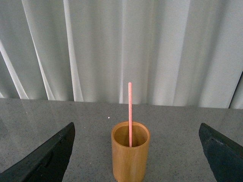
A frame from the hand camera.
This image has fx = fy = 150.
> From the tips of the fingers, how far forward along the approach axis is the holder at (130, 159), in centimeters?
~11.6 cm
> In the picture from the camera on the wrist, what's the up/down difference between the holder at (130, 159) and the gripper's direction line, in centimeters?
down 19.5 cm
